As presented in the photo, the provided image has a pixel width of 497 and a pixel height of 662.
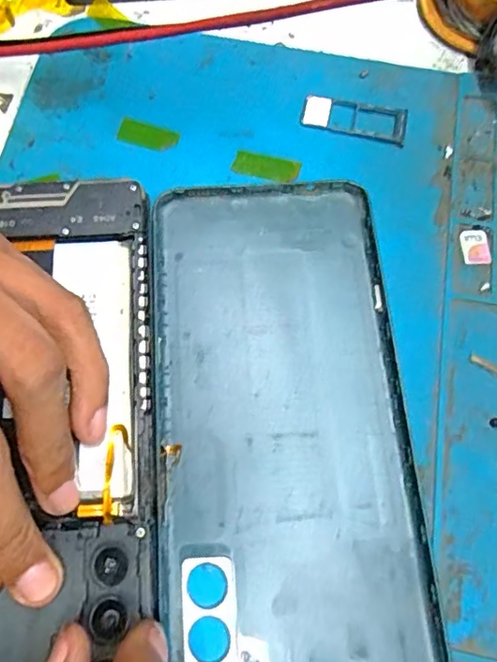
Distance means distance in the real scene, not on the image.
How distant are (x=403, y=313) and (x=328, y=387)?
0.035 meters

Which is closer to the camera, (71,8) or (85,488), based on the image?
(85,488)

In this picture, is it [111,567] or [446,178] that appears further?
[446,178]

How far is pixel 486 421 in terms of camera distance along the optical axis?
7.26 inches

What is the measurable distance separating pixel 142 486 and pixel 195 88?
147 mm

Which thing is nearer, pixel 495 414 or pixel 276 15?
pixel 276 15

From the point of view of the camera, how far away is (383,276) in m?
0.189

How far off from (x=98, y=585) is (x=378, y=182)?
0.157 m

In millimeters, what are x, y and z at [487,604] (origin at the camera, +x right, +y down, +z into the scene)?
(65, 74, 171)

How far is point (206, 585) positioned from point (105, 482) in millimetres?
40

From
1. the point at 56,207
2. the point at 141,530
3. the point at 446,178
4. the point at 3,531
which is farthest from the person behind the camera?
the point at 446,178

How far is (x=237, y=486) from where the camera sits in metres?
0.173

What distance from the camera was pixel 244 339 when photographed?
0.607 feet

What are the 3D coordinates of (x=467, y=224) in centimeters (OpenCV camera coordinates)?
(7.6, -3.8, 20.1)

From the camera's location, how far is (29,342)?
0.131 meters

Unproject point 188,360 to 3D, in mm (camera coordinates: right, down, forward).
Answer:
(-20, 9, 182)

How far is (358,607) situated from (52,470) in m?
0.092

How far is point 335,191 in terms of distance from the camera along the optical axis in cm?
19.8

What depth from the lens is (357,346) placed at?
0.185m

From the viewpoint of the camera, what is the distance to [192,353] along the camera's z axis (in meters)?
0.182

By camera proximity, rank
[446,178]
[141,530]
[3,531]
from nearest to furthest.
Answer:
[3,531] → [141,530] → [446,178]

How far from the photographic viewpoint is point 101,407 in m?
0.162

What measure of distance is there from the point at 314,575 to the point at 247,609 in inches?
0.83
